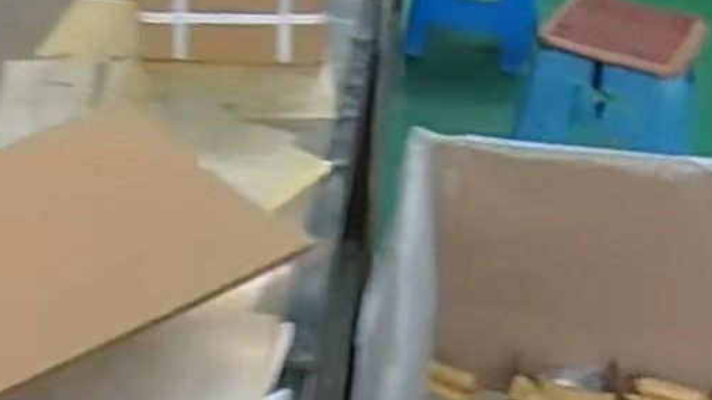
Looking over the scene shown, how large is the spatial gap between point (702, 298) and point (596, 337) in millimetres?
97

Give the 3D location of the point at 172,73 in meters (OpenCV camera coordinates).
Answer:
(-0.208, -0.143, 1.107)

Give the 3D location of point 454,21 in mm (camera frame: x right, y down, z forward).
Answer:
(263, -481, 2686)

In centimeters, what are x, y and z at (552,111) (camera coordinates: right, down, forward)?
(38.2, -17.4, 197.6)

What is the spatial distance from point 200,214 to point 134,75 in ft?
1.347

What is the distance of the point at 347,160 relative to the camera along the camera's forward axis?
1.020 m

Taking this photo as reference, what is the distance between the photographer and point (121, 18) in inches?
46.96

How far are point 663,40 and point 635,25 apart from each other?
2.71 inches

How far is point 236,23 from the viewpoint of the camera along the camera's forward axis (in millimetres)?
1098

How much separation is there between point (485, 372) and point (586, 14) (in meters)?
1.261

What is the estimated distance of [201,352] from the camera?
75.3 centimetres

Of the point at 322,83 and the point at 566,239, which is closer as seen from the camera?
the point at 566,239

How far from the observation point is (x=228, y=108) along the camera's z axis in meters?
1.062

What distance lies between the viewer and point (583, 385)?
0.924 metres

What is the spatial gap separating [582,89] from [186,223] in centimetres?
140.5

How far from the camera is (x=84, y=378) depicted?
2.312 feet

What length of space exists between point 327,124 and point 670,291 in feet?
1.212

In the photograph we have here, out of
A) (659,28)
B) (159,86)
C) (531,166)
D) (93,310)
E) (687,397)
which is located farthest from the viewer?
(659,28)

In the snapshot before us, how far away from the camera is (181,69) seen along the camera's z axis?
1.115m

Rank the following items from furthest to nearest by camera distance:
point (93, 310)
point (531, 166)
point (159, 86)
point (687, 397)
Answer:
1. point (159, 86)
2. point (687, 397)
3. point (531, 166)
4. point (93, 310)

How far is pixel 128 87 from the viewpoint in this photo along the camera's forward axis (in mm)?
1083

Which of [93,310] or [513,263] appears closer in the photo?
[93,310]

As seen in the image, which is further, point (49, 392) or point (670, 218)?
point (670, 218)
